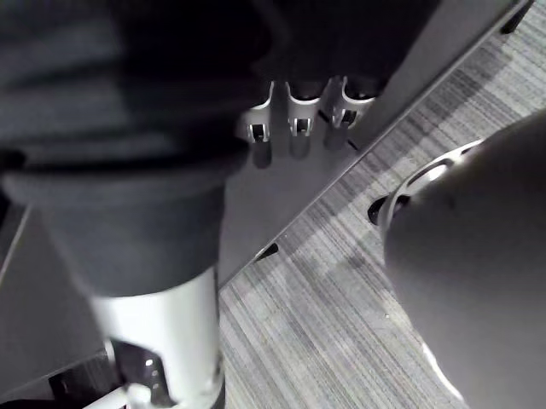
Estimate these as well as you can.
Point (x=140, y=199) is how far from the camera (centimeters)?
approximately 6.0 centimeters
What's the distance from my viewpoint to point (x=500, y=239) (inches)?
approximately 4.6 inches
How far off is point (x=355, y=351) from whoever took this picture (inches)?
approximately 24.3 inches
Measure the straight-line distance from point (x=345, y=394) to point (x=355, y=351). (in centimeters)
approximately 11.3 centimeters
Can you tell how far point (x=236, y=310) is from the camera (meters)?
approximately 0.788 meters
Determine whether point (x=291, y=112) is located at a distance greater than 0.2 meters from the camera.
no
